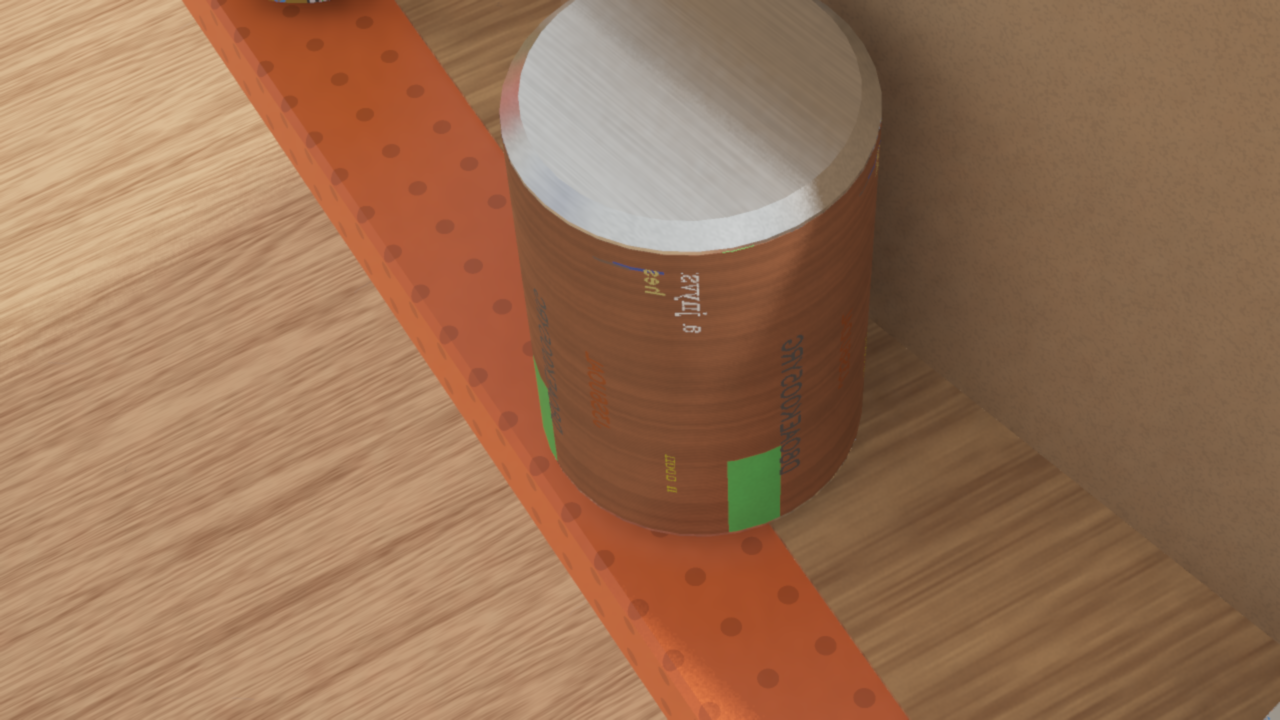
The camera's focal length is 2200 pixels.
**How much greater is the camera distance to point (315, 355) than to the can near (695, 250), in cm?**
118.7 centimeters

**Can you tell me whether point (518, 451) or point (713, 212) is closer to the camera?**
point (713, 212)

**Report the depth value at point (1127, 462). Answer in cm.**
47.5 centimeters

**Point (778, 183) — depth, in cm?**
40.9 centimeters

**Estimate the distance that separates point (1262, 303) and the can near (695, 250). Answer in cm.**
10.5 centimeters

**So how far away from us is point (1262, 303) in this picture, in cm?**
40.5 centimeters

